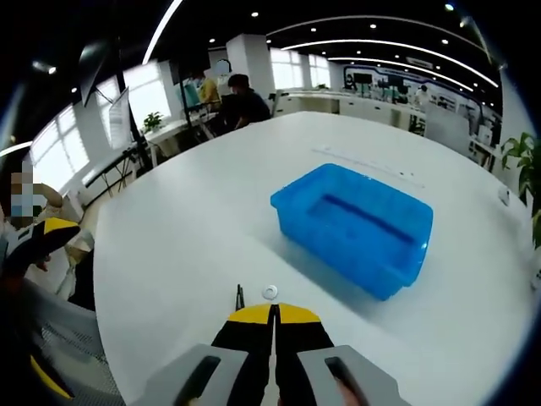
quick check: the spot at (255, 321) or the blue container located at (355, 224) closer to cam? The spot at (255, 321).
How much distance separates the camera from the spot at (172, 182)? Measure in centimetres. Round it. 40 cm.
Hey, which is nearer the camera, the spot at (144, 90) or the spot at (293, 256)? The spot at (293, 256).
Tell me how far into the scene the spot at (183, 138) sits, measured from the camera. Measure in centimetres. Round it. 218 cm.
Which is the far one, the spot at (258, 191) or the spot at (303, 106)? The spot at (303, 106).
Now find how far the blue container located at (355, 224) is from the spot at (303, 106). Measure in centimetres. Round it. 319 cm.
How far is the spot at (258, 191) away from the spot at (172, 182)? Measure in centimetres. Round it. 26 cm.
